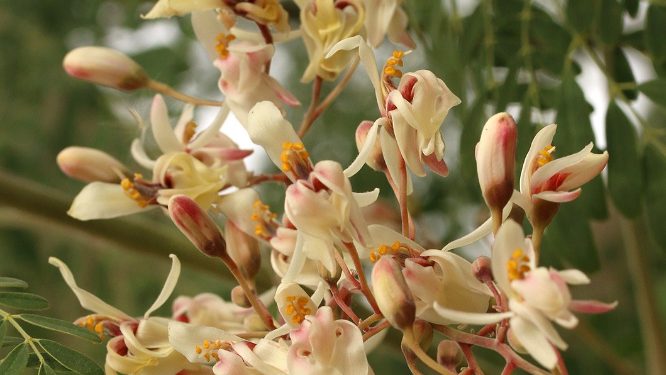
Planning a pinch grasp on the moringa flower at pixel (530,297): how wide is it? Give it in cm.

1.3 cm

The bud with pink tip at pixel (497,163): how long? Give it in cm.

1.3 cm

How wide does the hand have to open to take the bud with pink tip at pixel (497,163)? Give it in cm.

0.4 cm

